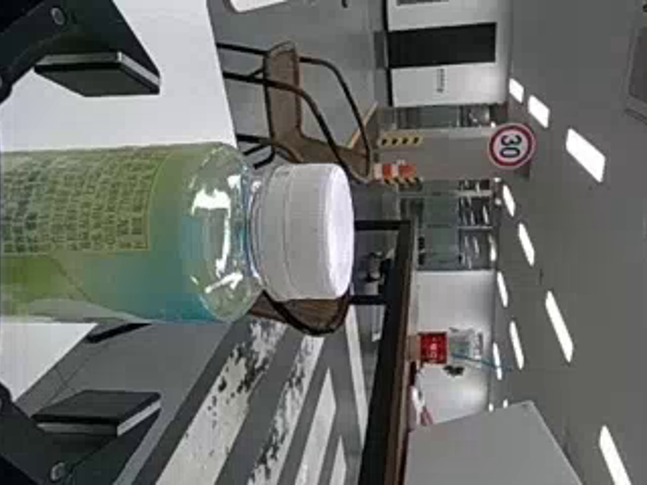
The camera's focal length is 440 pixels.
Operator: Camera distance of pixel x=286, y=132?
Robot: 1.82 m.
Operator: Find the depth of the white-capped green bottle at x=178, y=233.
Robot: 0.11 m.
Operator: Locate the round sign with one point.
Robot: x=510, y=146
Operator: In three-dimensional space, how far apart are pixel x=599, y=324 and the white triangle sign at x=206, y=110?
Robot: Not in view.
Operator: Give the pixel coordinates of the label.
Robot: x=83, y=203
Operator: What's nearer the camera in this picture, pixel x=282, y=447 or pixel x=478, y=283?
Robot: Pixel x=282, y=447.
